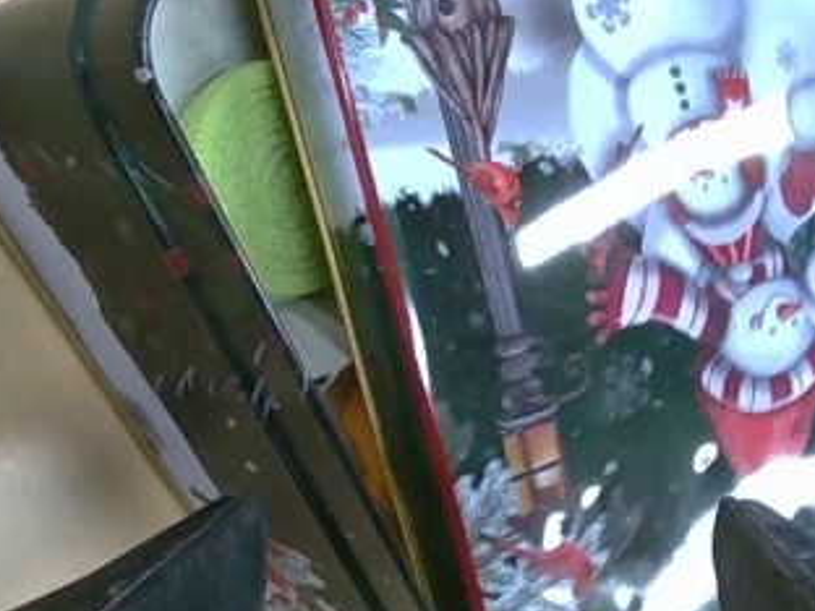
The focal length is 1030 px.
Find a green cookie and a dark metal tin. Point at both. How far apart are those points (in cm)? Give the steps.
Green cookie: at (236, 124), depth ~ 18.1 cm
Dark metal tin: at (43, 97), depth ~ 13.6 cm
Offset across the image ~ 1.6 cm
Depth offset = 18.1 - 13.6 = 4.5 cm
Distance = sqrt(offset across the image**2 + depth offset**2) = sqrt(1.6**2 + 4.5**2) = 4.8 cm
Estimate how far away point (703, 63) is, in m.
0.202
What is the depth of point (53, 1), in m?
0.133
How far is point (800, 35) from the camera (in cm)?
22.0
